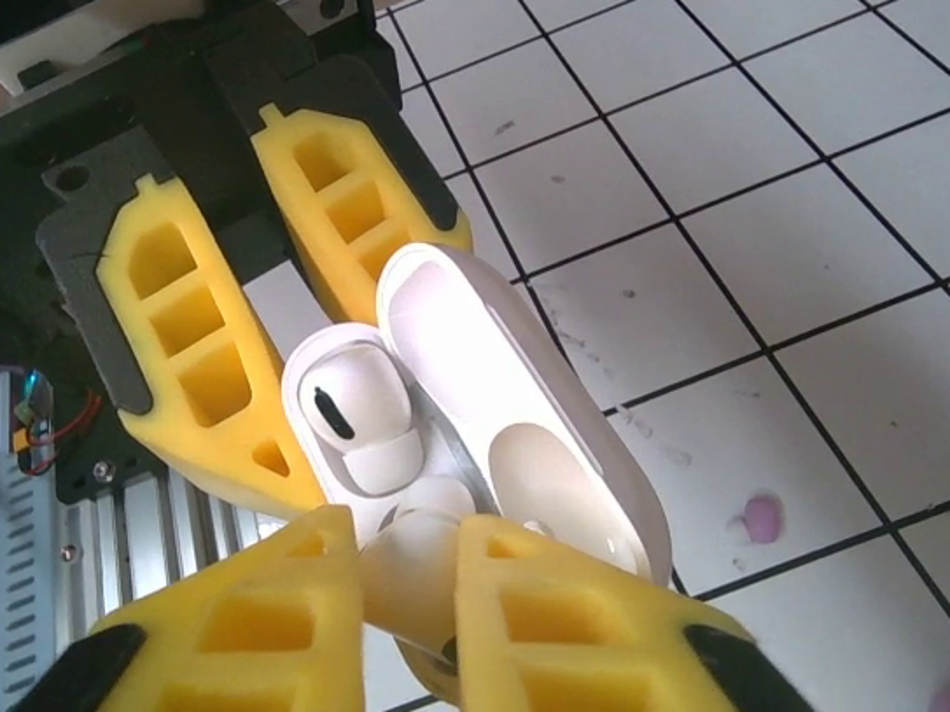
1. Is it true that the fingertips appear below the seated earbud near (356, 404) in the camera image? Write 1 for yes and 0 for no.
1
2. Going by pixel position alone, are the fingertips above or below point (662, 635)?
above
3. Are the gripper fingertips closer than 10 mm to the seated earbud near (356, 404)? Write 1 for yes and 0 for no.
0
